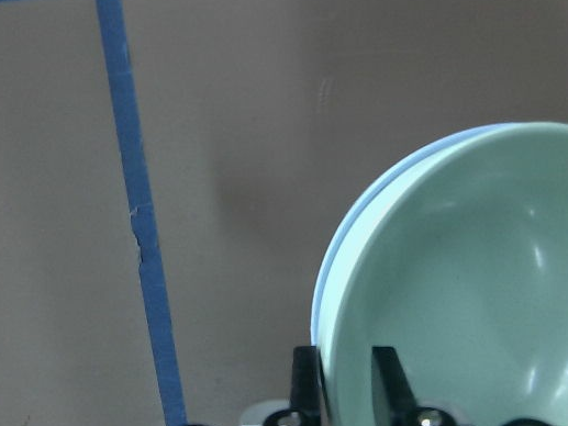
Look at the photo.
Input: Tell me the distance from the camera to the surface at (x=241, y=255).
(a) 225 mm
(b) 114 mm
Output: (a)
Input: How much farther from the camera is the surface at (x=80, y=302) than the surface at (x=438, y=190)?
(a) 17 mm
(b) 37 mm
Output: (b)
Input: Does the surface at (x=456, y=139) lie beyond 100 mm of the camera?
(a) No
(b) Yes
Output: (b)
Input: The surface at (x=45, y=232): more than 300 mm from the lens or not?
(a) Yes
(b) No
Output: (b)
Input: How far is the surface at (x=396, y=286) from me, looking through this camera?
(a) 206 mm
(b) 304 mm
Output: (a)
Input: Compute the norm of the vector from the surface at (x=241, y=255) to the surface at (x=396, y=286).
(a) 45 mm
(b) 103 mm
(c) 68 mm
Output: (c)
